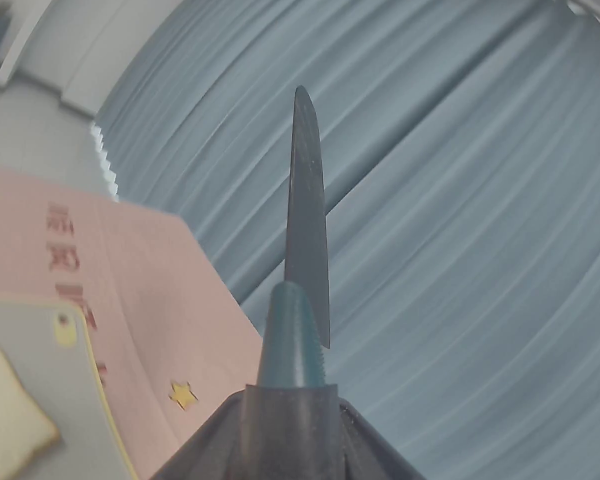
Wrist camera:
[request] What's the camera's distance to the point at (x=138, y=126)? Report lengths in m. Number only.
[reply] 1.894
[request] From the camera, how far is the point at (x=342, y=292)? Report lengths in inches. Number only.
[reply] 36.8
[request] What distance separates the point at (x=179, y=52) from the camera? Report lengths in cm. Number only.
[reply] 183.9
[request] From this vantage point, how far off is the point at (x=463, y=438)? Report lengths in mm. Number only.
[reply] 668
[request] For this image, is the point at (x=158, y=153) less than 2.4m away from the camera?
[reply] yes
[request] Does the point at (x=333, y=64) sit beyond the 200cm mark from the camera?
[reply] no
